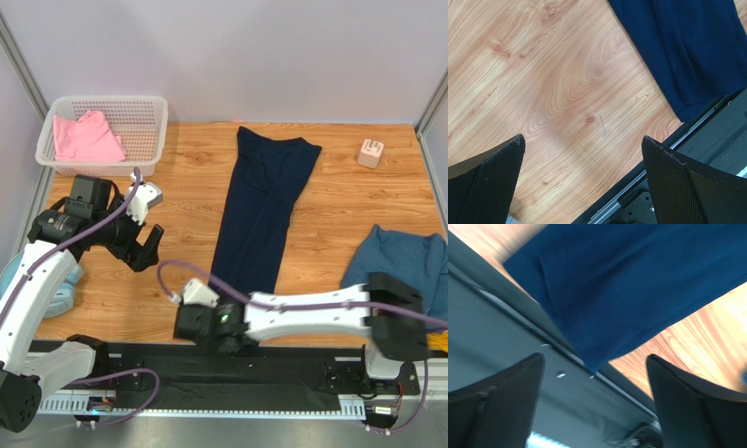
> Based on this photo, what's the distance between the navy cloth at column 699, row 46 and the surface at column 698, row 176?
30.3 centimeters
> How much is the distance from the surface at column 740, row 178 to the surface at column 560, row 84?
26.5 centimeters
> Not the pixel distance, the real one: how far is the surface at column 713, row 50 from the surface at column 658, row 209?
29.9 centimeters
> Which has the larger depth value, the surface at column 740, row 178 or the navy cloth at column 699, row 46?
The navy cloth at column 699, row 46
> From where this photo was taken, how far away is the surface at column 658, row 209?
11.5 centimeters
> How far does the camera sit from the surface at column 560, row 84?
30.8 centimeters
